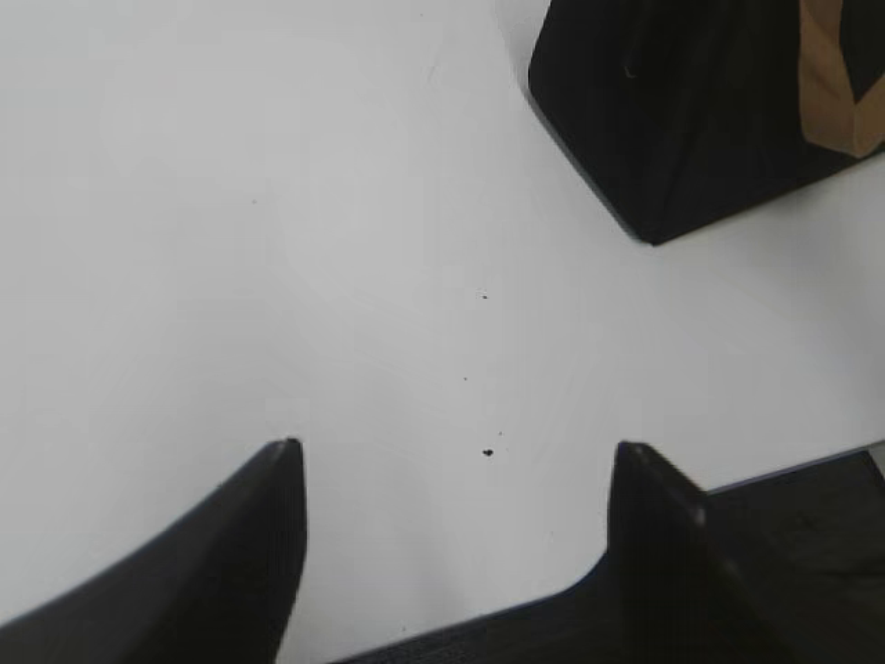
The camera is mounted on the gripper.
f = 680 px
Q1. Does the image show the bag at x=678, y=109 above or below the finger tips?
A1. above

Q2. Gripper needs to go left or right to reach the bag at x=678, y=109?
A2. right

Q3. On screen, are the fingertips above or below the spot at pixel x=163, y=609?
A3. above

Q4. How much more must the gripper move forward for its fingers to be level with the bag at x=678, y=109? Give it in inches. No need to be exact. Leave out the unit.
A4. 10

